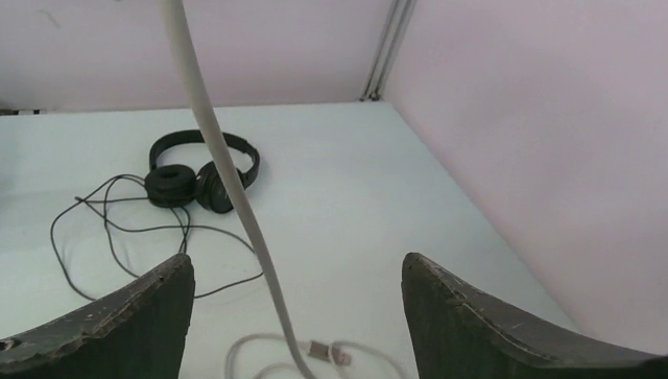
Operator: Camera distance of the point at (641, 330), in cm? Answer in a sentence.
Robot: In camera coordinates, the point at (641, 330) has a depth of 55.9 cm.
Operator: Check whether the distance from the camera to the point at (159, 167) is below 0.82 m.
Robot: yep
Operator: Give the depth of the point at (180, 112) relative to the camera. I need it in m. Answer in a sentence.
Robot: Relative to the camera, the point at (180, 112) sits at a depth of 0.752 m.
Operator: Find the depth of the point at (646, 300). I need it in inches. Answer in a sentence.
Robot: In this image, the depth of the point at (646, 300) is roughly 21.7 in.
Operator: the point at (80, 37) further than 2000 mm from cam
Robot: nope
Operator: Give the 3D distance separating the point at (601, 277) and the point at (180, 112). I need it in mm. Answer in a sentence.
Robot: In the real scene, the point at (601, 277) and the point at (180, 112) are separated by 671 mm, point to point.
